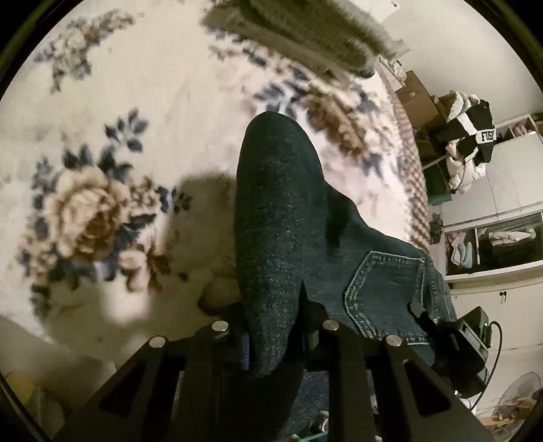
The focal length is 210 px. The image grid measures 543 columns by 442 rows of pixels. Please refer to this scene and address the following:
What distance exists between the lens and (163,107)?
189mm

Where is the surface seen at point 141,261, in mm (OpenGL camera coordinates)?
(-138, -33, -185)

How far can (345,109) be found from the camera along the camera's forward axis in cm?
34.6

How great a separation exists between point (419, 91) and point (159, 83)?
6.445 ft

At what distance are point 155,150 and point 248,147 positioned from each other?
132mm

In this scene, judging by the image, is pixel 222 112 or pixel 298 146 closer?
pixel 298 146

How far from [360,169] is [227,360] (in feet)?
1.148

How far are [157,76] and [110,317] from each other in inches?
11.41

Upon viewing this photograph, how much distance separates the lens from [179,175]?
21.1 cm

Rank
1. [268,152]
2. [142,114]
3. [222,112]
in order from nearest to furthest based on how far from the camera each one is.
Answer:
[268,152], [142,114], [222,112]

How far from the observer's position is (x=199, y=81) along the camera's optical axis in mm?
210

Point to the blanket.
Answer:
(102, 102)

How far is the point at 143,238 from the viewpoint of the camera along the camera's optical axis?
0.191 metres

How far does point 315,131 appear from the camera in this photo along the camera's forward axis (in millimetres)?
291

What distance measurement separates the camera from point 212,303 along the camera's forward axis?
21.5cm

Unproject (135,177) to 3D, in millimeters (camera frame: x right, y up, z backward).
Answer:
(-151, 57, -188)

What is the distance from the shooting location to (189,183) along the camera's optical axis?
0.709 ft

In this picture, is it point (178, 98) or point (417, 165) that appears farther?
point (417, 165)
